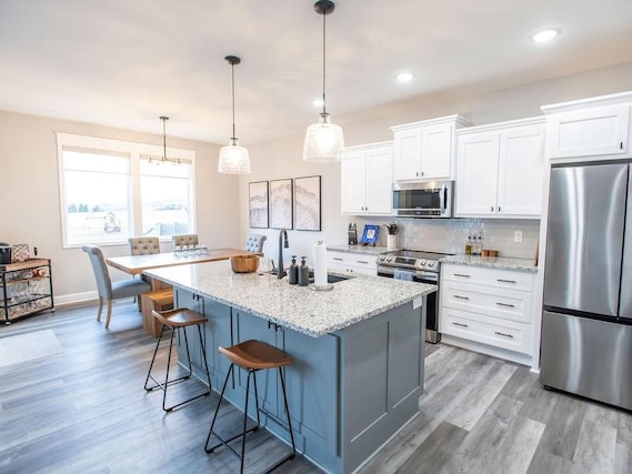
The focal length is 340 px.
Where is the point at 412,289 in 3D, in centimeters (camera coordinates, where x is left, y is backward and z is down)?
(-65, -228, 35)

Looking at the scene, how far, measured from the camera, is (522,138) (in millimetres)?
3182

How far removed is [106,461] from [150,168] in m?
4.98

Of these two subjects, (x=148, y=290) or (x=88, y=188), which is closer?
(x=148, y=290)

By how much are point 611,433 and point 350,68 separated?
11.1 ft

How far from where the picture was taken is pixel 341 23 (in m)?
2.37

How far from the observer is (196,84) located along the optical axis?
11.7ft

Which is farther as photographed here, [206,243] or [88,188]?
[206,243]

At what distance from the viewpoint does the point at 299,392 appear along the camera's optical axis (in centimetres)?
201

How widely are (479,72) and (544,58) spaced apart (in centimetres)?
52

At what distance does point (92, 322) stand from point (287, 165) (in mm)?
3709

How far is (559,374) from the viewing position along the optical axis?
2645 mm

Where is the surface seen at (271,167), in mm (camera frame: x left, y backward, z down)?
(826, -6418, -1311)

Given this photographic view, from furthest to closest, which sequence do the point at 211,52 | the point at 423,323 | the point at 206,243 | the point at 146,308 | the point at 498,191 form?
the point at 206,243
the point at 146,308
the point at 498,191
the point at 211,52
the point at 423,323

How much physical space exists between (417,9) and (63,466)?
3.47 metres

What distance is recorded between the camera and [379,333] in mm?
1990

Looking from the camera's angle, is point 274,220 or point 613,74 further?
point 274,220

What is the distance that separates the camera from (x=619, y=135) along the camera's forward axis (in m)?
2.42

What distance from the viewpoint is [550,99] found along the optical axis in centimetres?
330

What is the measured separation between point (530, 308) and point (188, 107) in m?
4.41

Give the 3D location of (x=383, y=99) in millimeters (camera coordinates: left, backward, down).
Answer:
(-797, -3975, -1612)

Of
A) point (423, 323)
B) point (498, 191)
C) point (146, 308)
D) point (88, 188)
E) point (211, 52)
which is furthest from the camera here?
point (88, 188)

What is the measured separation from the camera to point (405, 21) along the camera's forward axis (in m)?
2.33
